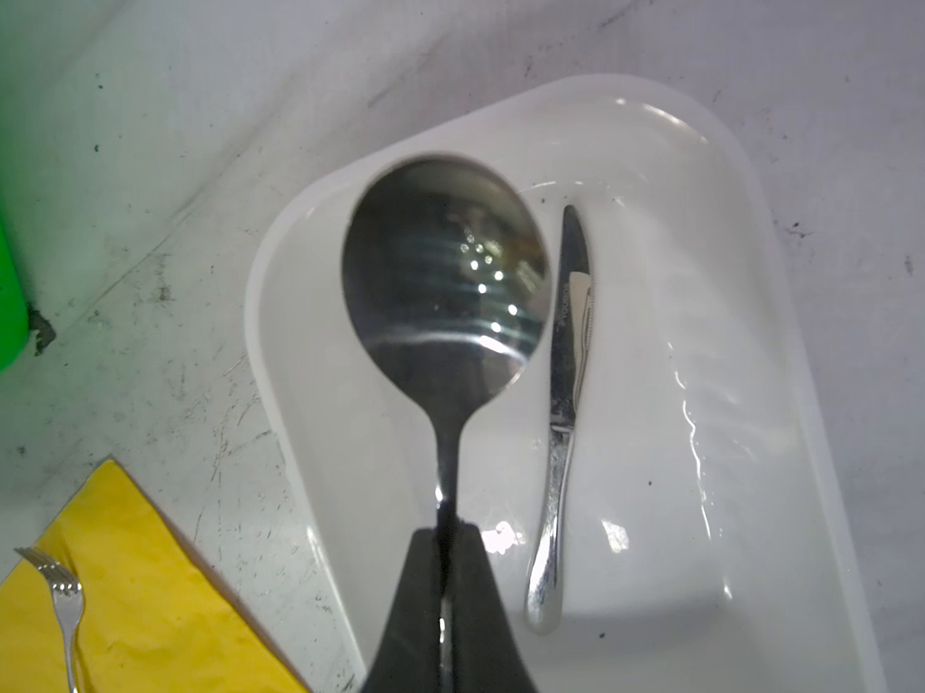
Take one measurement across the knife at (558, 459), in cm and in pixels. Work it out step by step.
True size: about 18.4 cm
Edge pixels: (541, 634), (581, 227)
Size in the image = sqrt((581 - 541)^2 + (634 - 227)^2) = 409 px
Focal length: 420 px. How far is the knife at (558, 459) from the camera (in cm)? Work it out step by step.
Depth = focal length * true size / size in the image = 420 * 18.4 / 409 = 18.9 cm
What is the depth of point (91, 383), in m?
0.234
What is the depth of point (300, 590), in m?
0.227
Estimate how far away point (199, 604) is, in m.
0.235
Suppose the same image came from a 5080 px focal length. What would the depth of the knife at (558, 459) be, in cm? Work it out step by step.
Depth = focal length * true size / size in the image = 5080 * 18.4 / 409 = 228.5 cm
